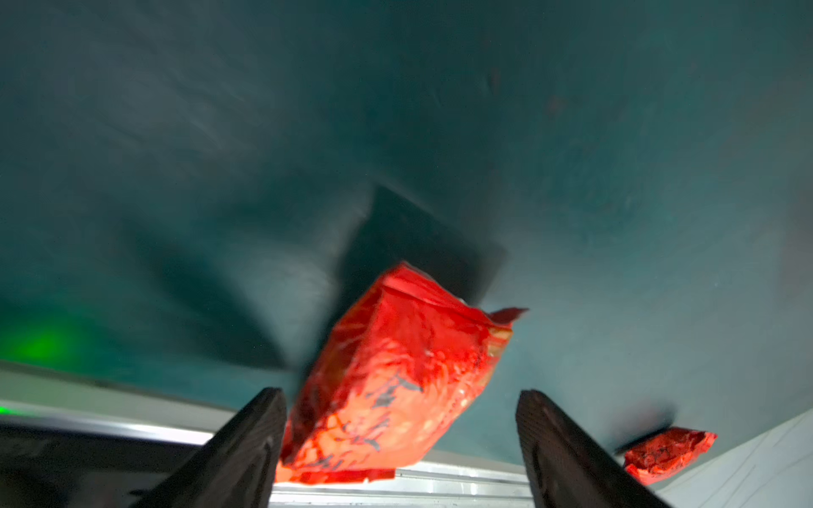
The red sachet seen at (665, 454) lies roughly 34.2 cm from the fingertips.
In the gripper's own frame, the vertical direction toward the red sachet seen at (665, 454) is down.
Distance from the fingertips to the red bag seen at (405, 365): 2.7 cm.
